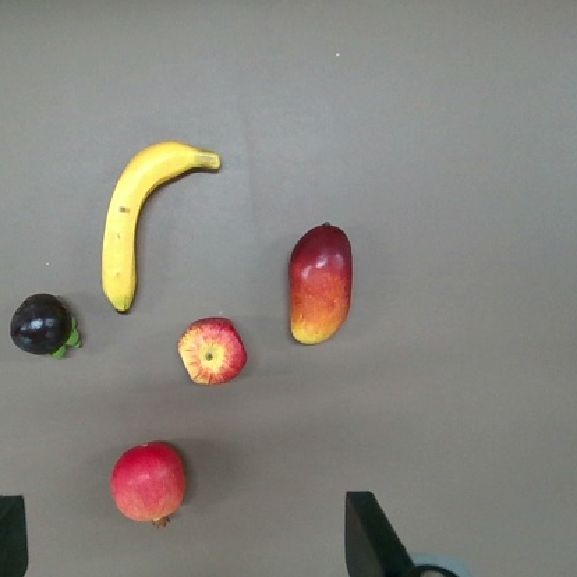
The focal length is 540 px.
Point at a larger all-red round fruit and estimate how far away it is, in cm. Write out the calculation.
Pixel: (149, 473)
Edges: (147, 443), (147, 520)
Size in the image = 520 - 443 = 77 px
Real size ≈ 7.5 cm
Distance from the camera = focal length · real size / size in the image = 540 · 7.5 / 77 = 52.6 cm
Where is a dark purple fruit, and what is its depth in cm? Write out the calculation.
Pixel: (43, 324)
Edges: (26, 300), (59, 357)
Size in the image = √((59 - 26)² + (357 - 300)²) = 66 px
Real size ≈ 6.9 cm
Distance from the camera = focal length · real size / size in the image = 540 · 6.9 / 66 = 56.5 cm
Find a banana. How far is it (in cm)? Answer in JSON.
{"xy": [160, 162], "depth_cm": 53.0}
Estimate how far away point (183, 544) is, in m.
0.605
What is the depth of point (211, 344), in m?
0.523
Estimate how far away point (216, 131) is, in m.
0.564
